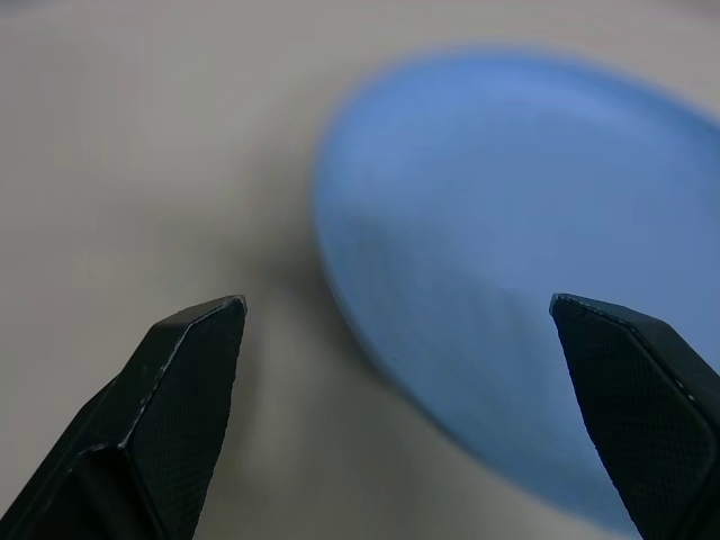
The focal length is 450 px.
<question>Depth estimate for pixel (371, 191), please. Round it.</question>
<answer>Roughly 0.14 m.</answer>
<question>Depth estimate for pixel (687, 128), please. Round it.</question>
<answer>Roughly 0.20 m.</answer>
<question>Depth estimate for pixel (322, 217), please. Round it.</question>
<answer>Roughly 0.13 m.</answer>
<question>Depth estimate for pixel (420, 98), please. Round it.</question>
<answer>Roughly 0.17 m.</answer>
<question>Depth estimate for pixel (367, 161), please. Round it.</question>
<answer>Roughly 0.15 m.</answer>
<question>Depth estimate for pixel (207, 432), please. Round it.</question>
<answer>Roughly 0.08 m.</answer>
